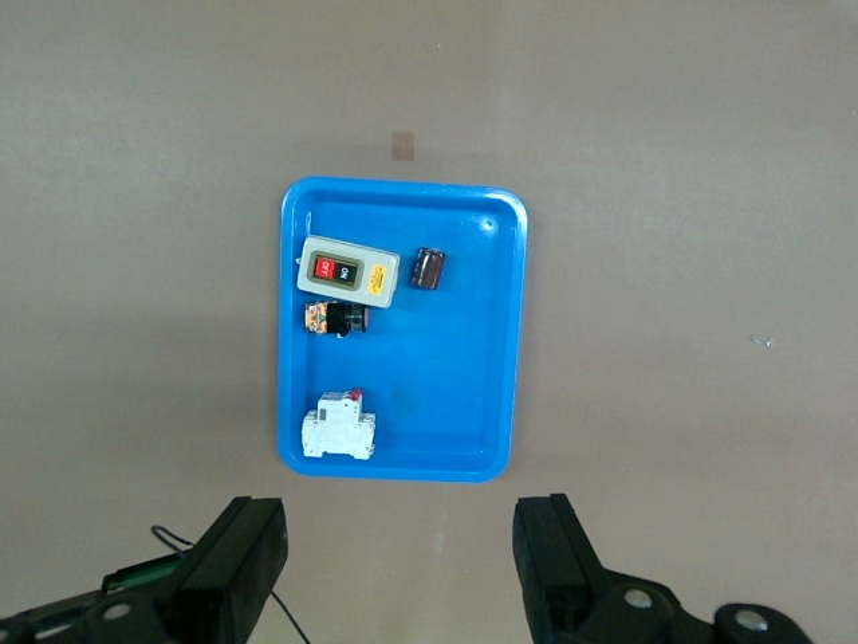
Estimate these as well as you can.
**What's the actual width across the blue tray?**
The real width of the blue tray is roughly 26.2 centimetres.

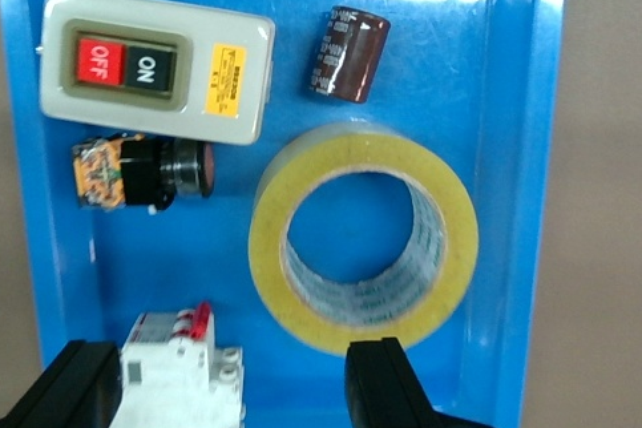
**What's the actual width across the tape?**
The real width of the tape is roughly 10.9 centimetres.

